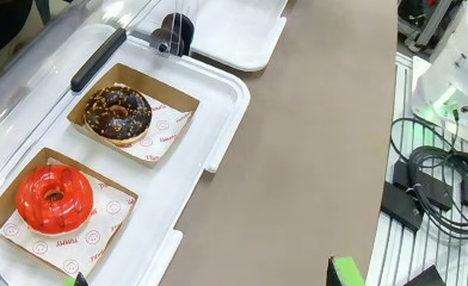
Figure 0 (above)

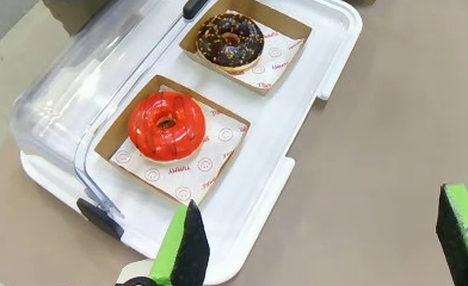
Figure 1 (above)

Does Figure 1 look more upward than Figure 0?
No.
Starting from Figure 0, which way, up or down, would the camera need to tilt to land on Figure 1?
Down.
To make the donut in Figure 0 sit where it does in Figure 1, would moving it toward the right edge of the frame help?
Yes.
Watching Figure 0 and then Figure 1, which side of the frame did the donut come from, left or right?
Left.
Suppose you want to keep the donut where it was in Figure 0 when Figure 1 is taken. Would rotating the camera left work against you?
Yes.
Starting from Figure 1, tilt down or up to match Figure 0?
Up.
